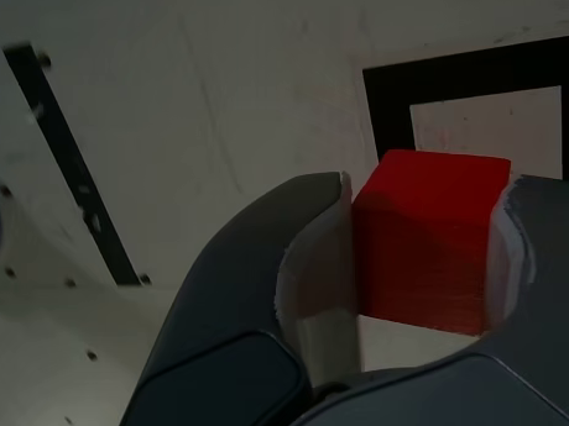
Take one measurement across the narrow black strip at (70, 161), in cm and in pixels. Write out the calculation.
Real size ≈ 14.9 cm
Endpoints: (16, 46), (130, 285)
Size in the image = sqrt((130 - 16)^2 + (285 - 46)^2) = 265 px
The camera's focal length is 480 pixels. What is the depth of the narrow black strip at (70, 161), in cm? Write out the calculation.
Distance from the camera = focal length * real size / size in the image = 480 * 14.9 / 265 = 27.0 cm
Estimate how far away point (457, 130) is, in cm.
21.0
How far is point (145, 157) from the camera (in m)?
0.261
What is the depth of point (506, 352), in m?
0.063
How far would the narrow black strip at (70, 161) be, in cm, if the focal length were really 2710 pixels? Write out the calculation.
Distance from the camera = focal length * real size / size in the image = 2710 * 14.9 / 265 = 152.4 cm
